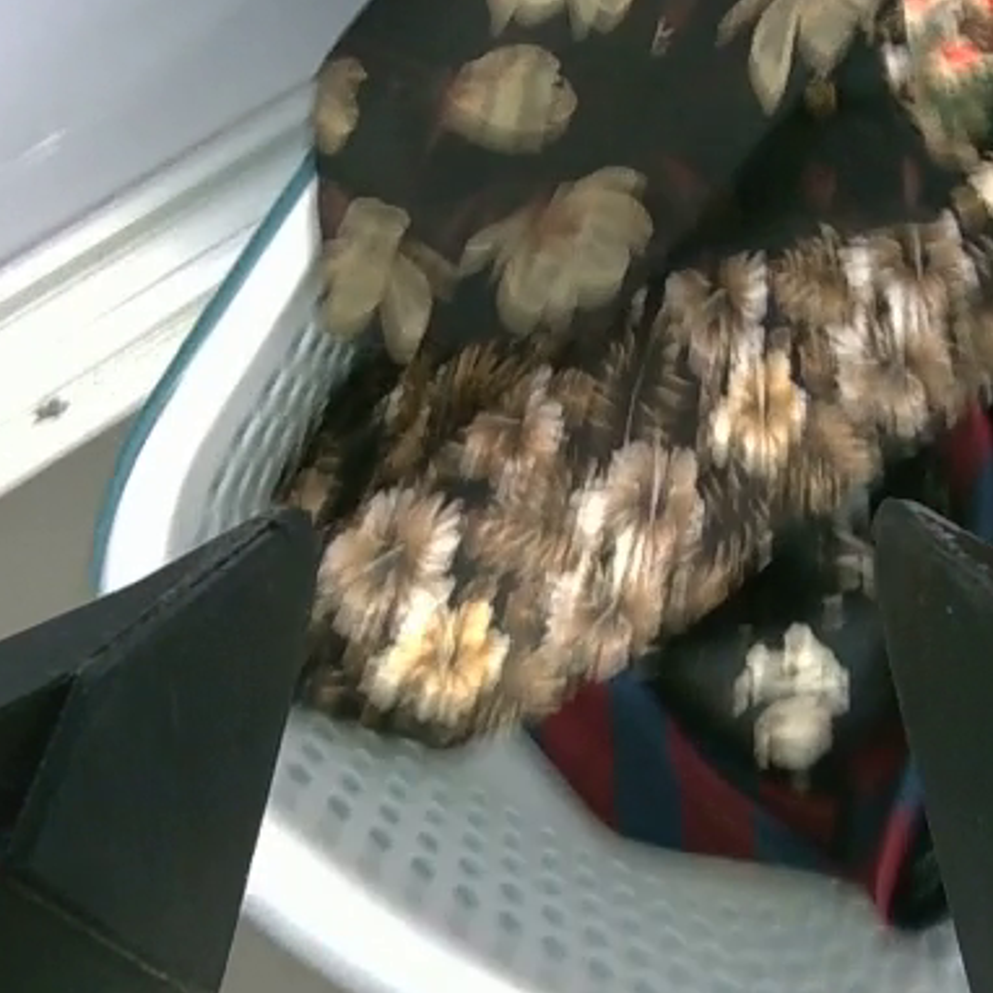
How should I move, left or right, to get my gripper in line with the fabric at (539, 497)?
left
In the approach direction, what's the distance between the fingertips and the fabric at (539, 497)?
Estimated 50 mm.
